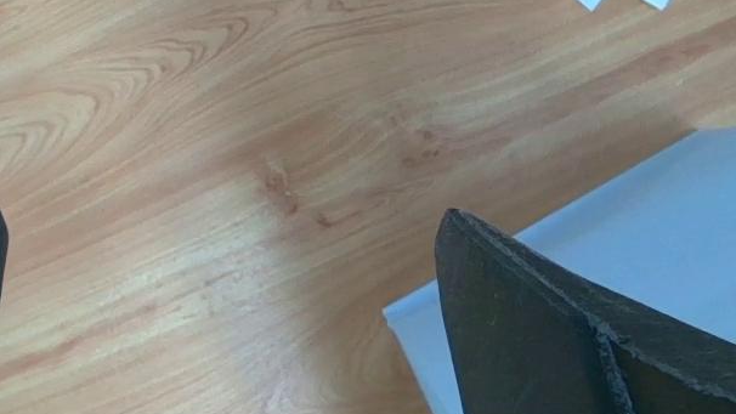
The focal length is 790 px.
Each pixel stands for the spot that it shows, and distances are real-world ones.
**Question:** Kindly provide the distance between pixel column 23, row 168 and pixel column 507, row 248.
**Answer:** About 15.5 inches apart.

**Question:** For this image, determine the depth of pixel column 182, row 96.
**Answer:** Close to 17.9 inches.

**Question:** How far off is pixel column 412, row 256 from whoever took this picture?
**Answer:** Depth: 18.7 inches.

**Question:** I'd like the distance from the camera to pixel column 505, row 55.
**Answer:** The camera is 18.7 inches from pixel column 505, row 55.

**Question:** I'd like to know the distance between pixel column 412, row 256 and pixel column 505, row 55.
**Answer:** Around 5.1 inches.

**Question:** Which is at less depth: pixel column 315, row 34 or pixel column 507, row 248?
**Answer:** The nearer one is pixel column 507, row 248.

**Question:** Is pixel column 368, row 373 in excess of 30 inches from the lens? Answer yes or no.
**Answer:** No.

